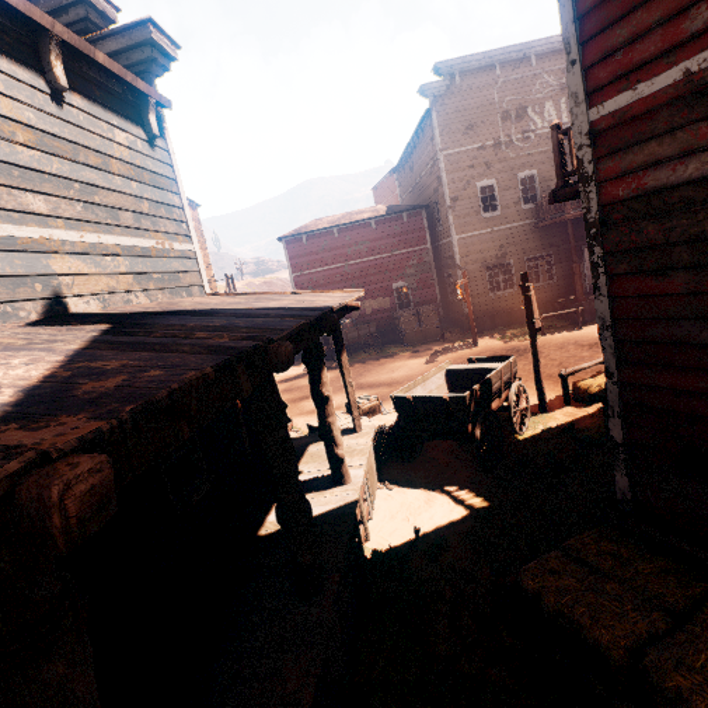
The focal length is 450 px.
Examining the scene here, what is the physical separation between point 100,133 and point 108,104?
22.6 inches

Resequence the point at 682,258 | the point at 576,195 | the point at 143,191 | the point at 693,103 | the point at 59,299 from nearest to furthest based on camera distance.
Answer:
the point at 693,103
the point at 682,258
the point at 59,299
the point at 143,191
the point at 576,195

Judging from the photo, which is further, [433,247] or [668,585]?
[433,247]

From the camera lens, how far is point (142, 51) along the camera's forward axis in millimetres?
6392

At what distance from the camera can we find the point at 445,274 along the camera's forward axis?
83.1ft

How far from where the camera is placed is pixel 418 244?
25257 millimetres

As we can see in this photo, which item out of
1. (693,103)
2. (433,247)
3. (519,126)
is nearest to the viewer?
(693,103)

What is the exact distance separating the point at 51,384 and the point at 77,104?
15.4 ft

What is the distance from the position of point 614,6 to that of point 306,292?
5.68 m

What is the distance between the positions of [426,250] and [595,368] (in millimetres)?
13624

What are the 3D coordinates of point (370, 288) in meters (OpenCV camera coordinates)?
(0.94, -3.72, 25.49)

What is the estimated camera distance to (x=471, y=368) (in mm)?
10401

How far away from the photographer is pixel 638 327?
4.28 metres

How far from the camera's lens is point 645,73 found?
12.1ft

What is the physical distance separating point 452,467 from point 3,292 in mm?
7809

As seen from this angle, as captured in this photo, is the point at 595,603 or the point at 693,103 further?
the point at 595,603

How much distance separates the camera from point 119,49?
6.33m

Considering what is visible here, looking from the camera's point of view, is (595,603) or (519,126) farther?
(519,126)

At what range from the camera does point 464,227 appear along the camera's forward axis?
2239cm

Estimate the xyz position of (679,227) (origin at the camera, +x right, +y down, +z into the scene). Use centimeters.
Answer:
(263, -102, 374)

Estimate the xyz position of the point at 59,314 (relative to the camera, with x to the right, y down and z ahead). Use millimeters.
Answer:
(-2761, -367, 4111)

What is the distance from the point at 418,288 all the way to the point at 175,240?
795 inches

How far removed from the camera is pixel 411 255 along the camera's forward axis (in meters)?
25.3
